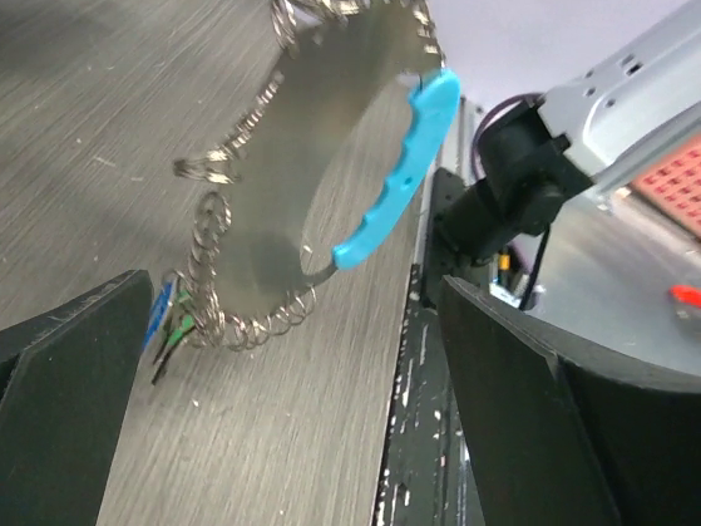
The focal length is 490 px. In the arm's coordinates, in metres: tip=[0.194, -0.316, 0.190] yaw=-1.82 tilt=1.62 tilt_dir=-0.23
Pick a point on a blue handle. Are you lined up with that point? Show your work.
Blue handle: pixel (434, 102)
Spot straight below the gripper: (163, 453)
Offset right in the picture ~ 0.054 m
Offset up in the picture ~ 0.093 m
Picture right, in the arm's axes = (cos(yaw), sin(yaw)) = (cos(-1.82), sin(-1.82)) = (-0.247, -0.969)
Picture up, in the arm's axes = (-sin(yaw), cos(yaw)) = (0.969, -0.247)
Move = offset right * picture right + offset up * picture up = 0.054 * (-0.247, -0.969) + 0.093 * (0.969, -0.247) = (0.077, -0.075) m
New position = tip + move = (0.194, -0.316) + (0.077, -0.075) = (0.271, -0.391) m
Distance to move = sqrt(0.077**2 + (-0.075)**2) = 0.107 m
Lined up (within 0.02 m)? 0.107 >= 0.02, so no
